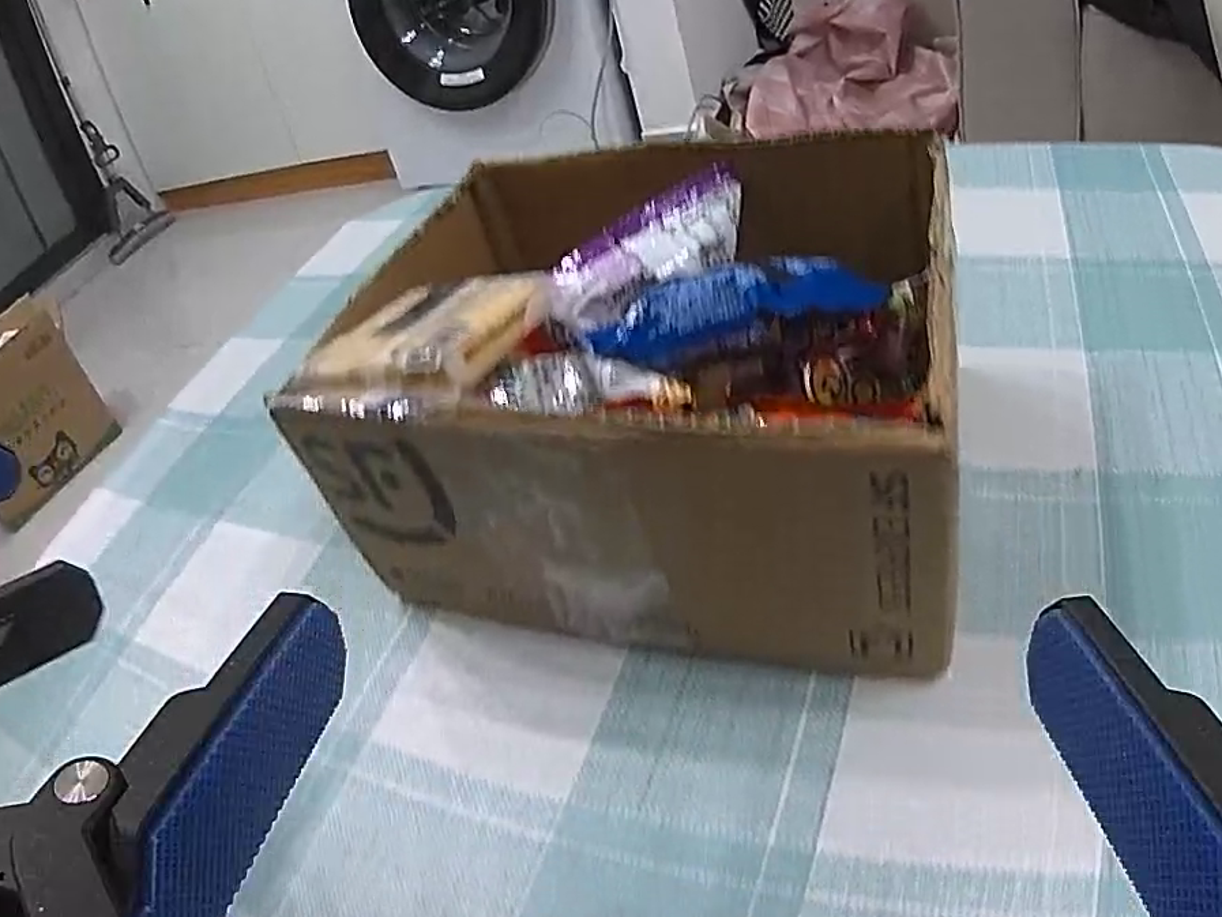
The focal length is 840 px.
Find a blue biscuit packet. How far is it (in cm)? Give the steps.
Position in the image: (711, 312)
Opposite edges: (589, 348), (851, 273)
Size in the image = sqrt((851 - 589)^2 + (348 - 273)^2) = 273 px
Real size ≈ 8.4 cm
Depth = focal length * real size / size in the image = 840 * 8.4 / 273 = 25.8 cm
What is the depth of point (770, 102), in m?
1.624
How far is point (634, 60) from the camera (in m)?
1.575
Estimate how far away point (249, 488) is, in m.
0.376
